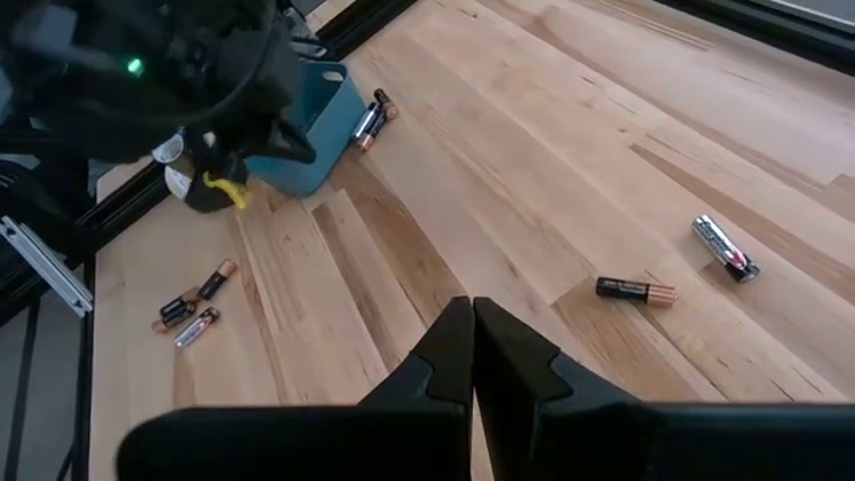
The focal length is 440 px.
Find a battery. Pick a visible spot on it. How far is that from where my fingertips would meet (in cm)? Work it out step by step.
Where the fingertips would meet: at (478, 314), depth ≈ 10.9 cm
Battery: at (738, 262), depth ≈ 27.2 cm
Ahead = object depth - fingertip depth = 27.2 - 10.9 = 16.3 cm
Right of the fingertips ≈ 18.0 cm
Down from the fingertips ≈ -0.5 cm
Distance = sqrt(ahead^2 + right^2 + down^2) = sqrt(16.3^2 + 18.0^2 + (-0.5)^2) = 24.3 cm
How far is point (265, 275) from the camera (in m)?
0.46
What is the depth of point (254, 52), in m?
0.30
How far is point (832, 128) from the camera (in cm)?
30.1
